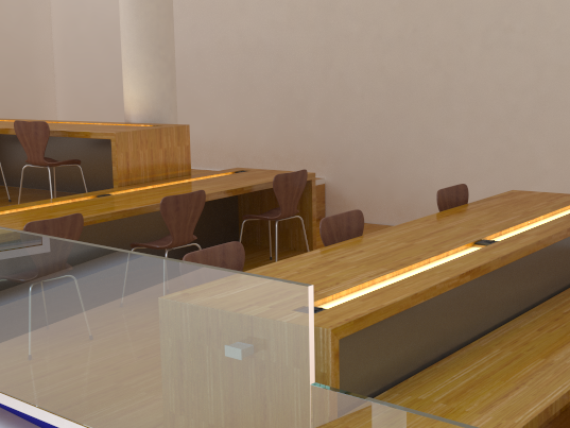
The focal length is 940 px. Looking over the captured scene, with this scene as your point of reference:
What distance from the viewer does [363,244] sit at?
14.3 ft

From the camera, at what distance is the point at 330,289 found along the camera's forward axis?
3549 mm

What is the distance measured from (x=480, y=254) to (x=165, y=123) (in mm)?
3918

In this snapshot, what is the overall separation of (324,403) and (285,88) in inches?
237

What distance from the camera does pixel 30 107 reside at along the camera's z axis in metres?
10.3

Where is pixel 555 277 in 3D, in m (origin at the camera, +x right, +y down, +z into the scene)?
(1.32, 0.31, 4.64)

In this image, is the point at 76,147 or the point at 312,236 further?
the point at 76,147

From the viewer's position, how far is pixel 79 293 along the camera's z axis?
372 centimetres

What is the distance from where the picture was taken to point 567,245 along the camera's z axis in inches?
186

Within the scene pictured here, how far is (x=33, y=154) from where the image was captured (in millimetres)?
6731

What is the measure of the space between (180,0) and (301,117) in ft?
6.00

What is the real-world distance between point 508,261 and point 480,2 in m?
3.83

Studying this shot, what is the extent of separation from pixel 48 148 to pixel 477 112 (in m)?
3.61

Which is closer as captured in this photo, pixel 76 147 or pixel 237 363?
pixel 237 363

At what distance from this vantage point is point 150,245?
5.50 meters

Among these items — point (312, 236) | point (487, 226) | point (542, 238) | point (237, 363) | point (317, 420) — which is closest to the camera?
point (317, 420)

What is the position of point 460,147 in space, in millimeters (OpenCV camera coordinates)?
(1425, -544, 7722)

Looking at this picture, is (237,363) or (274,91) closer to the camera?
(237,363)

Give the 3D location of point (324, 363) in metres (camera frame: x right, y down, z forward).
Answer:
(0.13, 0.49, 3.07)

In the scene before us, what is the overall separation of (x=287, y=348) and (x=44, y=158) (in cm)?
414

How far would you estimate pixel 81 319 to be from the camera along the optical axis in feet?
12.3

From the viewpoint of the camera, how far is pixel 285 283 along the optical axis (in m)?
2.98

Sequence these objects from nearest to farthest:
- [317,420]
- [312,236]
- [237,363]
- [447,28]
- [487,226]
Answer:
[317,420], [237,363], [487,226], [312,236], [447,28]
